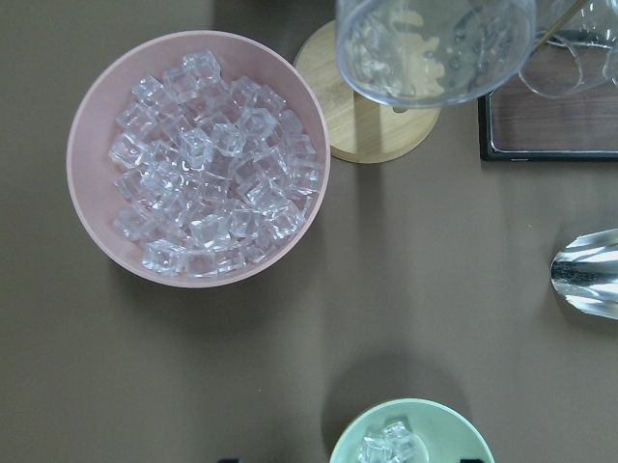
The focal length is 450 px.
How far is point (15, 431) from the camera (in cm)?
40.6
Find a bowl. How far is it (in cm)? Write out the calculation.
Location: (243, 57)
Edges: (67, 159), (329, 159)
Size in the image = 329 − 67 = 262 px
Real size ≈ 19.9 cm
Distance = focal length × real size ÷ size in the image = 450 × 19.9 ÷ 262 = 34.2 cm
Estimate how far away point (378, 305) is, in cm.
42.3
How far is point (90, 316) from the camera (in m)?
0.42
